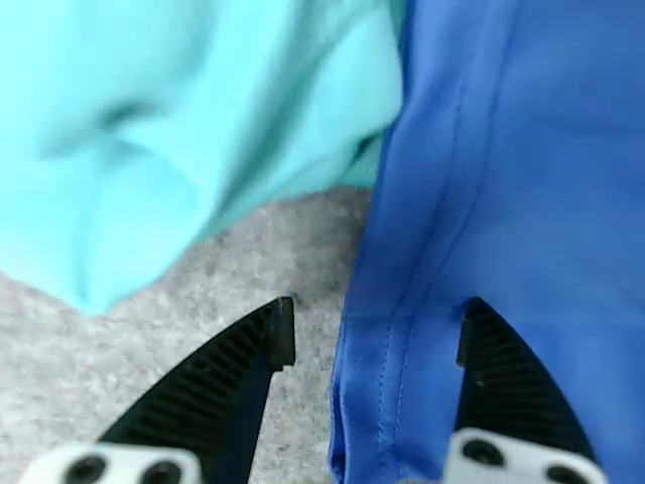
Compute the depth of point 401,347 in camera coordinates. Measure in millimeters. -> Around 135 mm
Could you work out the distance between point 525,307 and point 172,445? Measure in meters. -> Around 0.099 m
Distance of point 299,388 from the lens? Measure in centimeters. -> Around 14.7 cm
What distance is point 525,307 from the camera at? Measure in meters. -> Around 0.129 m
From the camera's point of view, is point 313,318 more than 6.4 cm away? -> Yes
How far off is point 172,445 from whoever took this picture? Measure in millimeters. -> Around 81 mm
